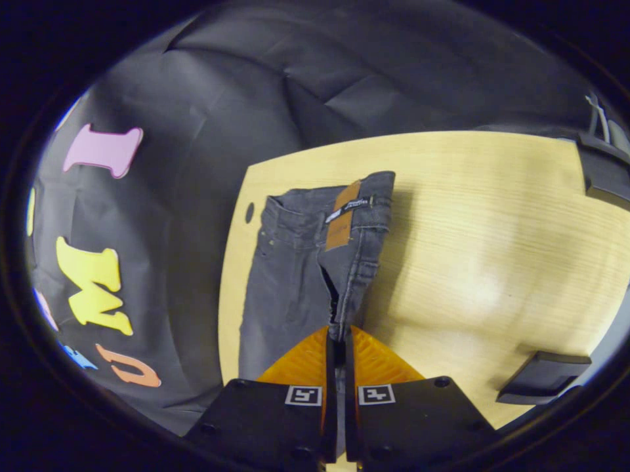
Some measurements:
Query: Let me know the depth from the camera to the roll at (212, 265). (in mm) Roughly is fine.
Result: not in view
